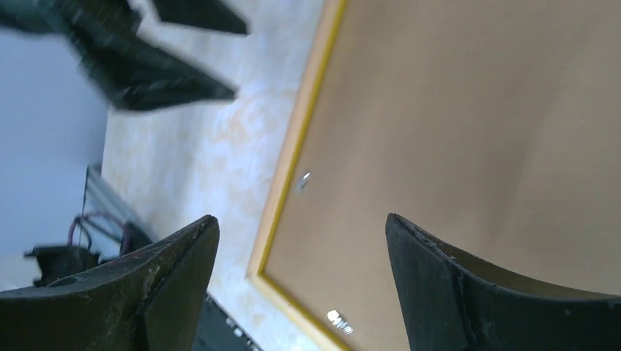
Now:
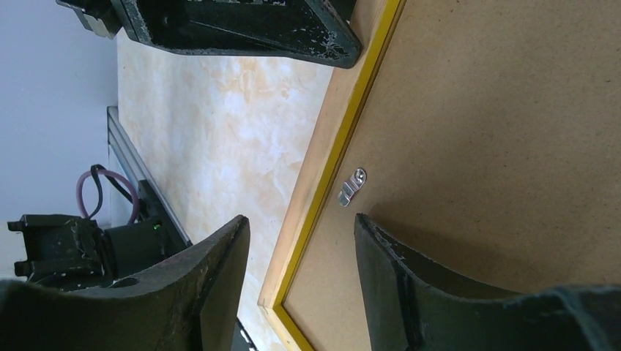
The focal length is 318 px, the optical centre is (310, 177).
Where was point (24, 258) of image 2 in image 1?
[39, 276]
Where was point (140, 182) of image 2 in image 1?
[126, 224]
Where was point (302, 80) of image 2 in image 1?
[271, 128]
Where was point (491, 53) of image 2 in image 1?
[355, 111]
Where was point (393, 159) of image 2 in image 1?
[322, 162]
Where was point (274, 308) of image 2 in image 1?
[258, 275]
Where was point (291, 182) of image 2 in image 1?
[265, 191]
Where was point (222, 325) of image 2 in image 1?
on the gripper
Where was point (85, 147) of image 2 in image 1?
[62, 203]
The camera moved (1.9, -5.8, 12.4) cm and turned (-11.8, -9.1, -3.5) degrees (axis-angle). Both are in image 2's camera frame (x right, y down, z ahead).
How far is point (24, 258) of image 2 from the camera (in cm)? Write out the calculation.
Match in image 1: (39, 276)
Lens distortion: small
With the camera's turn undone = (39, 276) rotated by (11.8, 9.1, 3.5) degrees = (121, 188)
Disparity in x = 121 − 24 = 97 px
Pixels from centre = 121 − 310 = -189 px
Depth = (focal length × move right − pixels from centre × move ahead) / disparity = (318 × 1.9 − (-189) × 12.4) / 97 = (604.2 − (-2343.6)) / 97 = 2947.8 / 97 = 30.4 cm
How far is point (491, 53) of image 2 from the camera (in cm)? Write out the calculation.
Match in image 1: (355, 111)
Lens distortion: small
With the camera's turn undone = (355, 111) rotated by (11.8, 9.1, 3.5) degrees = (420, 39)
Disparity in x = 420 − 491 = -71 px
Pixels from centre = 420 − 310 = 110 px
Depth = (focal length × move right − pixels from centre × move ahead) / disparity = (318 × 1.9 − 110 × 12.4) / (-71) = (604.2 − 1364) / (-71) = -759.8 / (-71) = 10.7 cm
